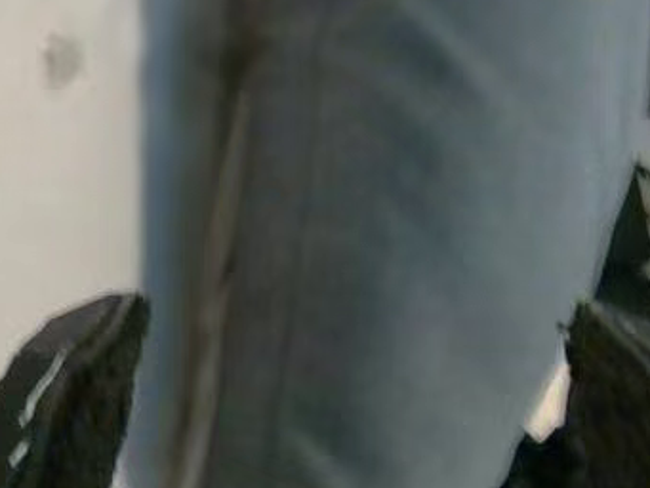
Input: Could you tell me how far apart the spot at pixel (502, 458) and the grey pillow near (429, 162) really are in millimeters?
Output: 92
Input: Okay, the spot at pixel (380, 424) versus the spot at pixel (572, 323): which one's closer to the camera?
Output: spot at pixel (572, 323)
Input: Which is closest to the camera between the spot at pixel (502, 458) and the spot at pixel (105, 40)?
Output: spot at pixel (105, 40)
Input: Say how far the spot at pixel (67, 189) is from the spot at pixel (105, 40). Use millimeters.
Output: 48
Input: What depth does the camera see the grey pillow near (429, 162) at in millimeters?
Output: 234
